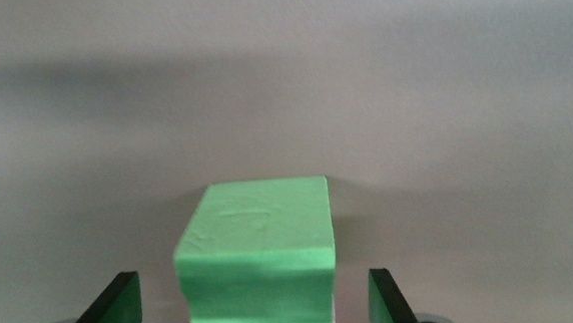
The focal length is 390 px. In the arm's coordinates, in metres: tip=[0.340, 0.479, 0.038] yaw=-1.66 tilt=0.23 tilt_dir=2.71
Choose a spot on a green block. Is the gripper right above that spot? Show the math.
Green block: pixel (256, 283)
Spot straight below the gripper: (256, 275)
Error right in the image ≈ 0.005 m
Error up in the image ≈ 0.023 m, after correcting for the viewing angle (in raw pixels, the point is below the landing spot)
Image right, in the arm's axes = (cos(yaw), sin(yaw)) = (cos(-1.66), sin(-1.66)) = (-0.089, -0.996)
Image up, in the arm's axes = (-sin(yaw), cos(yaw)) = (0.996, -0.089)
Move = error right × image right + error up × image up = 0.005 × (-0.089, -0.996) + 0.023 × (0.996, -0.089) = (0.022, -0.007) m
Target = tip + move = (0.340, 0.479) + (0.022, -0.007) = (0.362, 0.472) m
Distance to move = √(0.022² + (-0.007)²) = 0.023 m
Lined up (within 0.02 m)? 0.023 ≥ 0.02, so no
